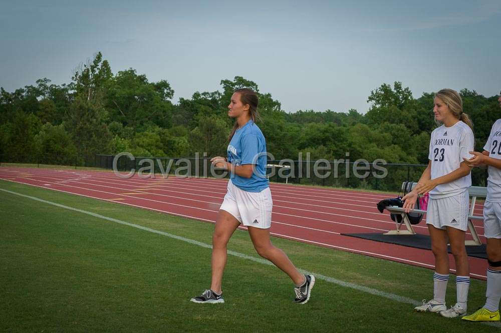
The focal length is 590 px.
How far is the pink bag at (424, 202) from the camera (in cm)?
1250.0
